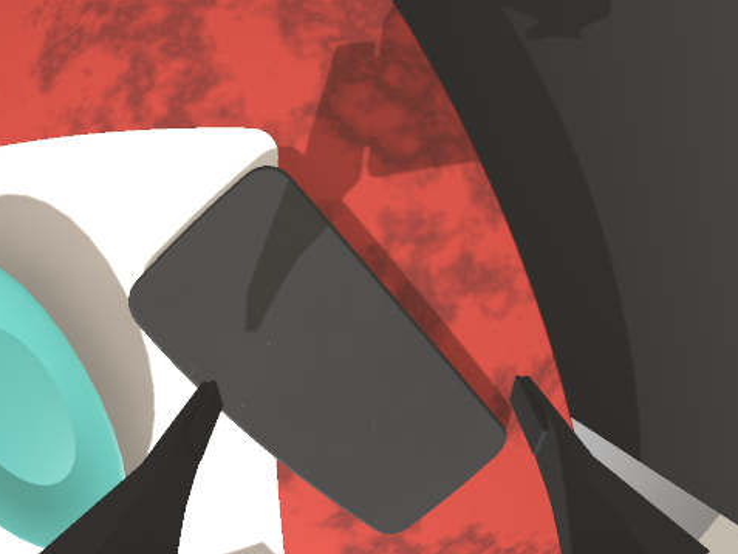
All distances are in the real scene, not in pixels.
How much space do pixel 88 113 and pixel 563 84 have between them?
444 millimetres

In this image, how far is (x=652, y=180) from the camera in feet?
0.997

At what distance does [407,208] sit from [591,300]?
1.627 ft

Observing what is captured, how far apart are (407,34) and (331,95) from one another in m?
0.044

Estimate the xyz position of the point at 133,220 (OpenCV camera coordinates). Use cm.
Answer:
(-8.8, -2.1, 11.9)

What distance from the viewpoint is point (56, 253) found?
11.2 cm

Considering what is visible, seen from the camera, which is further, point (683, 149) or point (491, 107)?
point (491, 107)

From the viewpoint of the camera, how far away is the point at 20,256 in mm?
108

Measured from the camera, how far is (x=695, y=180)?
0.250m

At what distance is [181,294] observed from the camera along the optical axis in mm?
118

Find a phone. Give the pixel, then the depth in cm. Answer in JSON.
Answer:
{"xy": [314, 355], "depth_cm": 13.0}

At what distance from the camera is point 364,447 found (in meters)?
0.138

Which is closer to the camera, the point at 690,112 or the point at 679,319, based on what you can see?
the point at 690,112

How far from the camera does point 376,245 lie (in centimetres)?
13.9

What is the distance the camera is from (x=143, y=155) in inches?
4.58

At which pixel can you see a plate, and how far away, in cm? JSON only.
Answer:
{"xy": [6, 401], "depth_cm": 10.7}

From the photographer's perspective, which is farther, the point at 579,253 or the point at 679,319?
the point at 579,253

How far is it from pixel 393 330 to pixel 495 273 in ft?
0.169

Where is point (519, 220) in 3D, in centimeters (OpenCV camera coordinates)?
(25.8, -9.7, 60.0)
